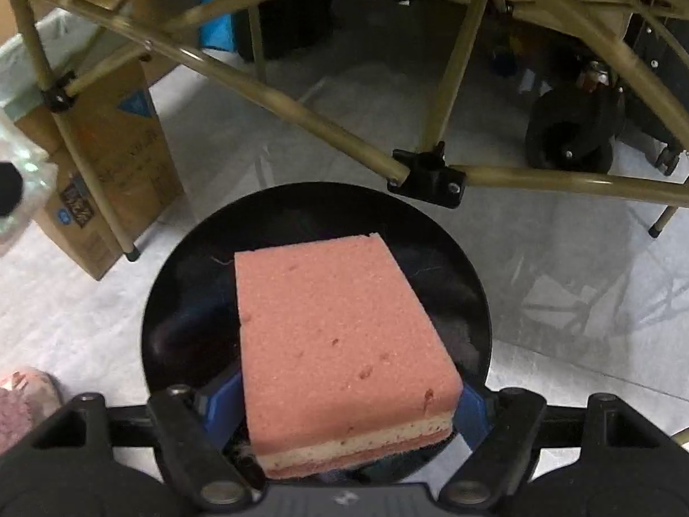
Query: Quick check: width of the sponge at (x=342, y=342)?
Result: 2.5 inches
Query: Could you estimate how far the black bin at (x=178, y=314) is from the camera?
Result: 10.6 inches
